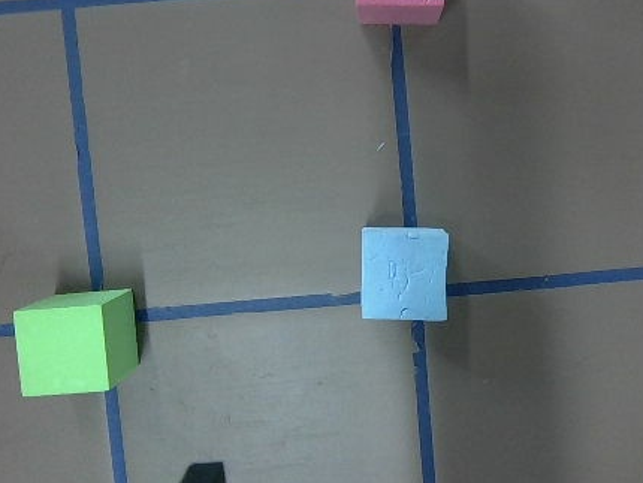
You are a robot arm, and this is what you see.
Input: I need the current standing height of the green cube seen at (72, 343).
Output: 7.3 centimeters.
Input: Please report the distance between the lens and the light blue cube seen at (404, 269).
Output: 47.9 centimeters.
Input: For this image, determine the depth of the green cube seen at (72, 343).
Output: 47.0 centimeters.
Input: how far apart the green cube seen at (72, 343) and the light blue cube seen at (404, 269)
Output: 22.9 centimeters.
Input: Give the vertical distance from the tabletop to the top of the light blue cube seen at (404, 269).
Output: 6.6 centimeters.
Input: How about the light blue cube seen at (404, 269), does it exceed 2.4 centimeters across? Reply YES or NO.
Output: YES.
